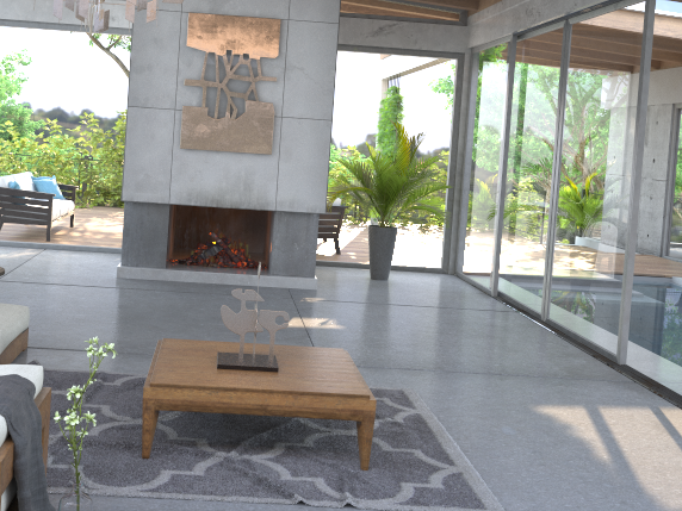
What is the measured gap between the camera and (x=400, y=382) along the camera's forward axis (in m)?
6.78

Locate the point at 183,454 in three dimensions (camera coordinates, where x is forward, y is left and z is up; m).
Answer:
(4.87, 0.72, -0.91)

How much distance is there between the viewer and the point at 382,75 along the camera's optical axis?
1268 cm

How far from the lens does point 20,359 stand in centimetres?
656

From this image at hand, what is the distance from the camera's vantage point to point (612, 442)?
18.9 feet

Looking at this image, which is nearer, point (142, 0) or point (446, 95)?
point (142, 0)

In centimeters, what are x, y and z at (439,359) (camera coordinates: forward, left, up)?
(765, -69, -73)

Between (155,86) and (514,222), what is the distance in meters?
3.87

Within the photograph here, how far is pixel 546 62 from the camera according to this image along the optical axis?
10042 mm

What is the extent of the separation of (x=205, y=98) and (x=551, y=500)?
21.6ft

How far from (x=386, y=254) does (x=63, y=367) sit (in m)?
5.85

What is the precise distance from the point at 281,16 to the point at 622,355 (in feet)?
15.5

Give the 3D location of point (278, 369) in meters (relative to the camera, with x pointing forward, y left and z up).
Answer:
(5.17, 0.31, -0.55)

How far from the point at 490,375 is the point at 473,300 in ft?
11.9

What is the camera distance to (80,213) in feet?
40.9

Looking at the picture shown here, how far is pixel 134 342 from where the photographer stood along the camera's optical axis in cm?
736

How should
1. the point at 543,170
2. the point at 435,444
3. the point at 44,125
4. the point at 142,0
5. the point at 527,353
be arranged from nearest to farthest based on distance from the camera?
the point at 142,0, the point at 435,444, the point at 527,353, the point at 543,170, the point at 44,125

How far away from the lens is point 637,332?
32.6ft

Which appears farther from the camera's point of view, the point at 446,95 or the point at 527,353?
the point at 446,95

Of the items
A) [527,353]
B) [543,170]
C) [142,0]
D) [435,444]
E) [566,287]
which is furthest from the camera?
[543,170]

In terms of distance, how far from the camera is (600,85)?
8.60 metres

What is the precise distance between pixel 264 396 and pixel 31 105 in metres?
8.52

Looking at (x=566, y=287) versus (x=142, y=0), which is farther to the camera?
(x=566, y=287)
